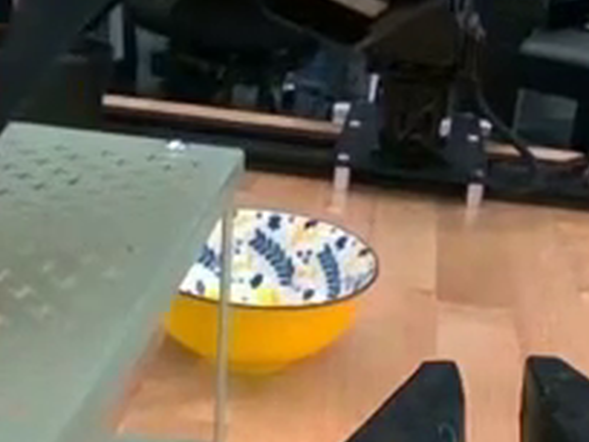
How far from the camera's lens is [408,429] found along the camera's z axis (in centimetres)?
8.4

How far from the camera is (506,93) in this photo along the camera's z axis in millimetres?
1053

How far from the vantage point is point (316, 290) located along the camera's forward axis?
499 mm

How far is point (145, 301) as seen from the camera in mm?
229

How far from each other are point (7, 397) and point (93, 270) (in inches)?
2.37

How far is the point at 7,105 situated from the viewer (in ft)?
0.670

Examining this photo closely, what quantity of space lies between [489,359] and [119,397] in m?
0.330

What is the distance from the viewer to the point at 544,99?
1.041m

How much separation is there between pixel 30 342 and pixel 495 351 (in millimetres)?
355

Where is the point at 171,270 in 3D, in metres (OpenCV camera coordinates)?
(-0.031, 0.013, 0.251)

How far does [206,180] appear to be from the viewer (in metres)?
0.317

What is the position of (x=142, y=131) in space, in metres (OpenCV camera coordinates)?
(-0.126, -0.076, 0.821)

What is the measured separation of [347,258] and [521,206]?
0.298 meters

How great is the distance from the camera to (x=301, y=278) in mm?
504

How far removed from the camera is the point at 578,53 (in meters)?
1.011

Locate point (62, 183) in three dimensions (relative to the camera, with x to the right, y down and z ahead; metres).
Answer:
(-0.071, -0.011, 0.303)

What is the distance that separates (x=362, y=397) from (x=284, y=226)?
110 millimetres
